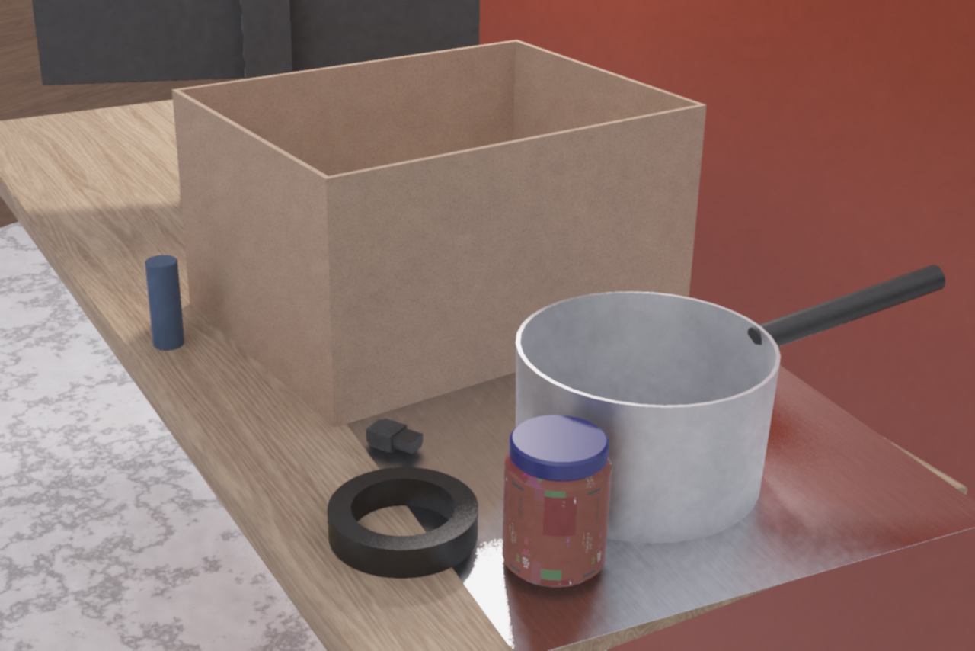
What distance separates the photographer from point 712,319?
108.8 cm

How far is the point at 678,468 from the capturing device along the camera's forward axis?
949 mm

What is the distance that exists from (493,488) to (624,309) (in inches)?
7.50

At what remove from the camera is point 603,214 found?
121.3 centimetres

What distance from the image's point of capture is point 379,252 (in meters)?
1.083

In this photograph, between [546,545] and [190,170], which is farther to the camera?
[190,170]

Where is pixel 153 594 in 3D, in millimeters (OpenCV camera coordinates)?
(-555, 448, 2214)

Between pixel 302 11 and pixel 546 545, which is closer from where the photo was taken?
pixel 546 545

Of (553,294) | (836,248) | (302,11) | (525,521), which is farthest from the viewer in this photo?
(302,11)

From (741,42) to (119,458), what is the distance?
5.186ft

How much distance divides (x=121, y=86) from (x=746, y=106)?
9.136 feet

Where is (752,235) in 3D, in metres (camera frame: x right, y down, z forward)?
(0.318, -0.107, 1.596)

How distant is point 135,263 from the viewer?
143.6cm

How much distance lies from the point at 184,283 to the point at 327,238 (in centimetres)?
38.9

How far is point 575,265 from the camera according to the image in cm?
121.6

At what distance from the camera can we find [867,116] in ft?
4.584

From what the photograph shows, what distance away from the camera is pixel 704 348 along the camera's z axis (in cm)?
110.1
